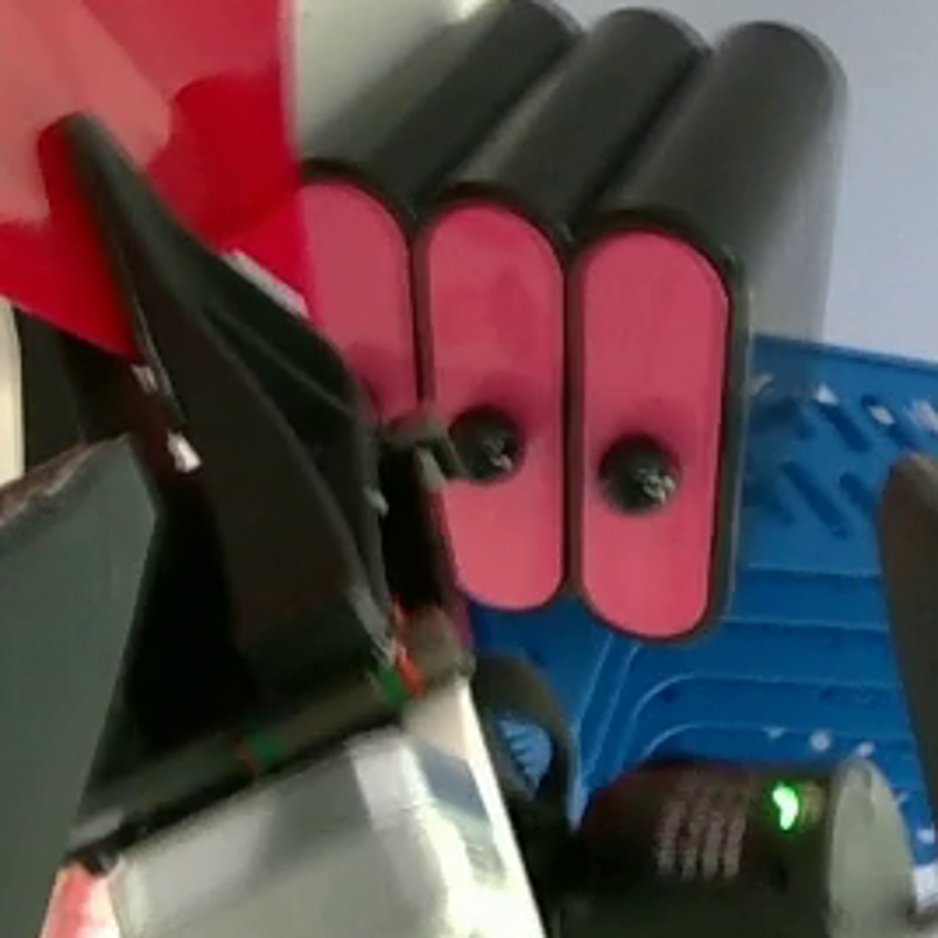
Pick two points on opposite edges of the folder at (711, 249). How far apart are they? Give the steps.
Actual size: about 25.6 cm
Edge pixels: (592, 607), (786, 26)
Apparent size = sqrt((786 - 592)^2 + (607 - 26)^2) = 613 px
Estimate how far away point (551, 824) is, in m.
0.266
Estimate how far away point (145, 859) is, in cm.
17.0
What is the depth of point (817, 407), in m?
0.698
